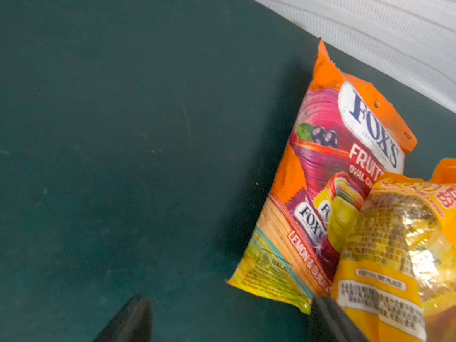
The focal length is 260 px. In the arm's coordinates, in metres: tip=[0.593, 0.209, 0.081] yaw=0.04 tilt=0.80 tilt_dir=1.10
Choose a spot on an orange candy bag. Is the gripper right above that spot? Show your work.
Orange candy bag: at (350, 141)
Spot straight below the gripper: (181, 282)
Gap right in the picture ≈ 0.098 m
Gap up in the picture ≈ 0.080 m
Picture right, in the arm's axes = (cos(yaw), sin(yaw)) = (cos(0.04), sin(0.04)) = (0.999, 0.040)
Picture up, in the arm's axes = (-sin(yaw), cos(yaw)) = (-0.040, 0.999)
Move = gap right × picture right + gap up × picture up = 0.098 × (0.999, 0.040) + 0.080 × (-0.040, 0.999) = (0.095, 0.084) m
Target = tip + move = (0.593, 0.209) + (0.095, 0.084) = (0.688, 0.293) m
Distance to move = √(0.095² + 0.084²) = 0.127 m
Lined up (within 0.02 m)? 0.127 ≥ 0.02, so no
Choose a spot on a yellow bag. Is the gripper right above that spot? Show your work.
Yellow bag: at (433, 213)
Spot straight below the gripper: (181, 282)
Gap right in the picture ≈ 0.124 m
Gap up in the picture ≈ 0.037 m
Picture right, in the arm's axes = (cos(yaw), sin(yaw)) = (cos(0.04), sin(0.04)) = (0.999, 0.040)
Picture up, in the arm's axes = (-sin(yaw), cos(yaw)) = (-0.040, 0.999)
Move = gap right × picture right + gap up × picture up = 0.124 × (0.999, 0.040) + 0.037 × (-0.040, 0.999) = (0.122, 0.042) m
Target = tip + move = (0.593, 0.209) + (0.122, 0.042) = (0.715, 0.251) m
Distance to move = √(0.122² + 0.042²) = 0.129 m
Lined up (within 0.02 m)? 0.129 ≥ 0.02, so no
